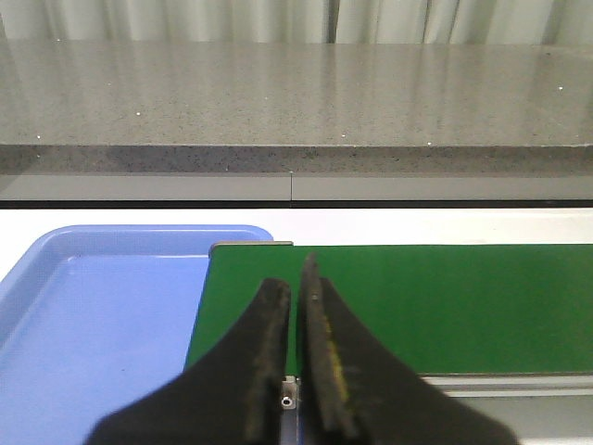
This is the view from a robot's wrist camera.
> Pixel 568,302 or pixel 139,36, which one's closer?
pixel 568,302
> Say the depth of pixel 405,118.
about 67.7 centimeters
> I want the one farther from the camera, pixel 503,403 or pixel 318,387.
pixel 503,403
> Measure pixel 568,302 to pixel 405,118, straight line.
about 37.5 centimeters
